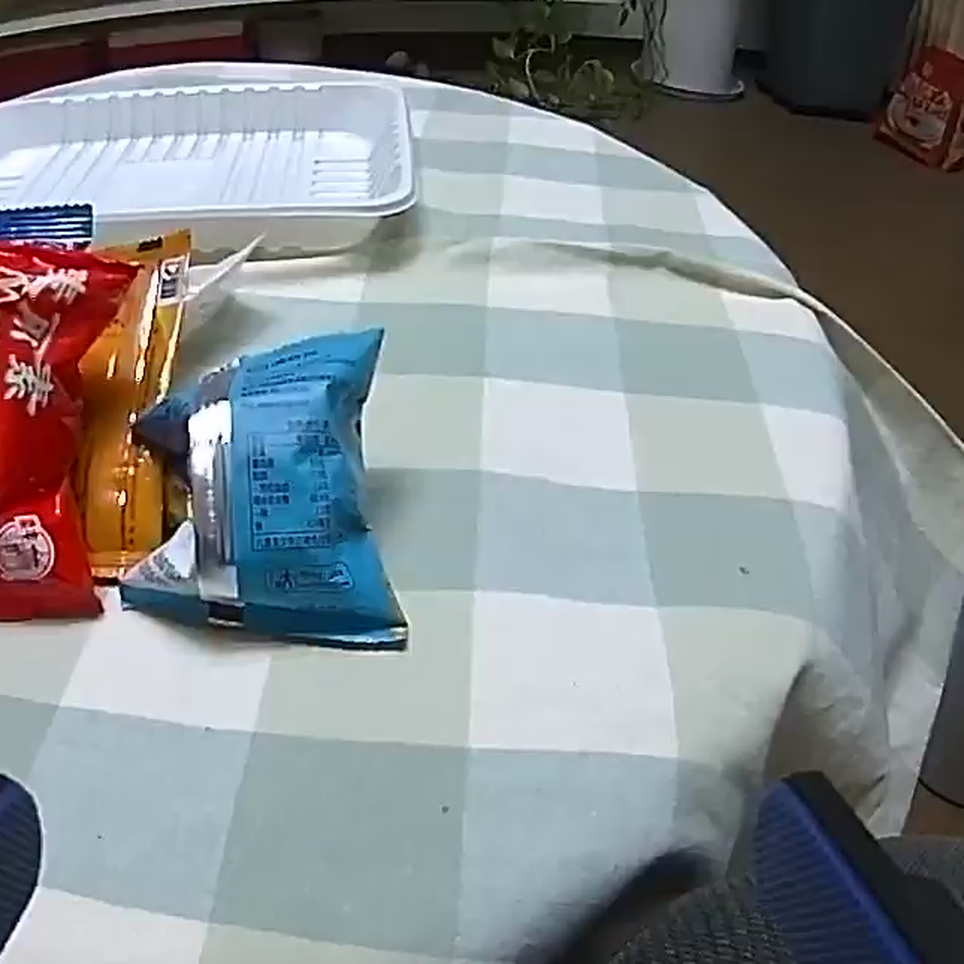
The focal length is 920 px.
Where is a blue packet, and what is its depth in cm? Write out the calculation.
Location: (278, 549)
Edge pixels: (242, 359), (265, 633)
Size in pixels = sqrt((265 - 242)^2 + (633 - 359)^2) = 275 px
True size: about 7.3 cm
Distance from the camera = focal length * true size / size in pixels = 920 * 7.3 / 275 = 24.4 cm
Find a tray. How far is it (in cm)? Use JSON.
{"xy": [236, 151], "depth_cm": 48.5}
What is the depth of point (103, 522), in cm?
25.7
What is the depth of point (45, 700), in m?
0.23
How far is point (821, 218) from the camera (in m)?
1.49
